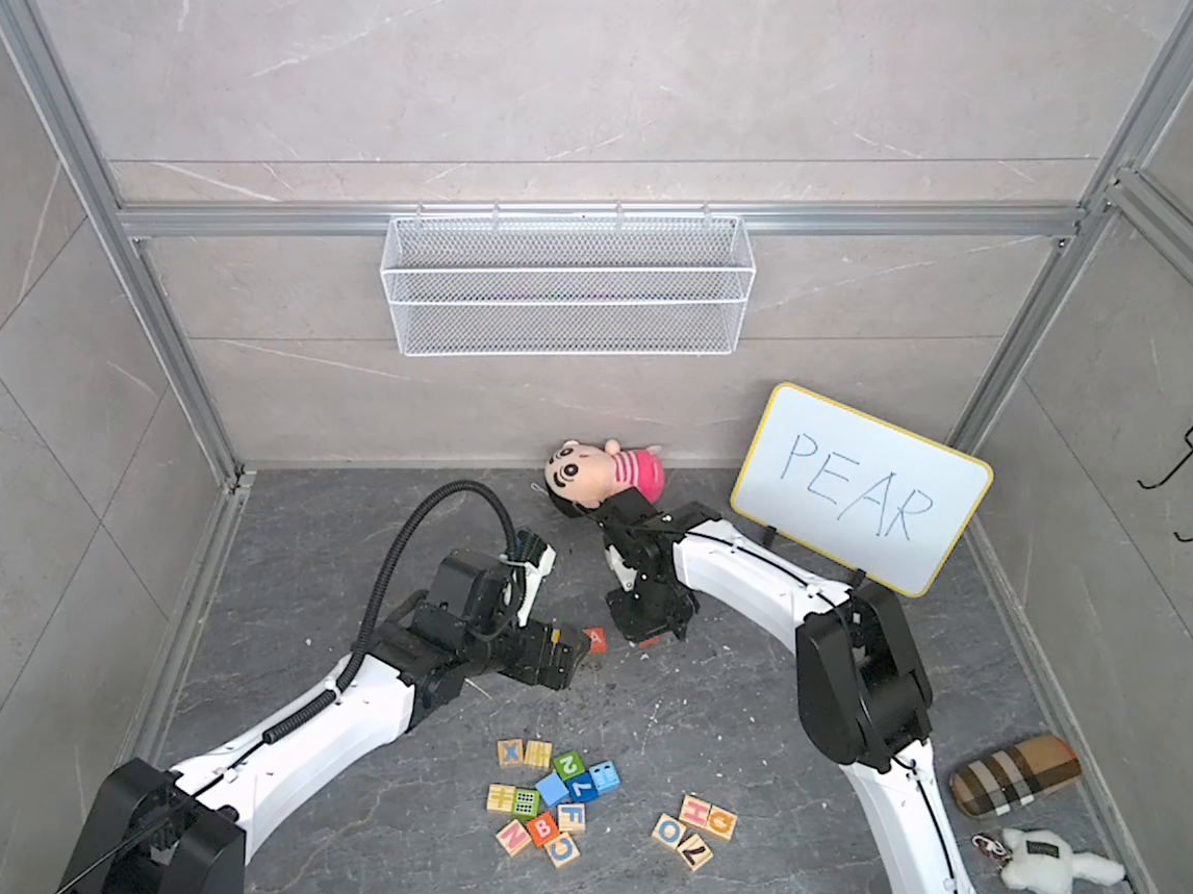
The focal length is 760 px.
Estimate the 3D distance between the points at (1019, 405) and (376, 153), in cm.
95.9
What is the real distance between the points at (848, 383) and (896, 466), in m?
0.199
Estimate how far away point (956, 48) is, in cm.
81.2
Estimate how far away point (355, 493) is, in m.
1.193
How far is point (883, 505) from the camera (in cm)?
103.1
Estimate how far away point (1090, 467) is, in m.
0.990
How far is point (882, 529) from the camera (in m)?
1.047
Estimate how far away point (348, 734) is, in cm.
54.0
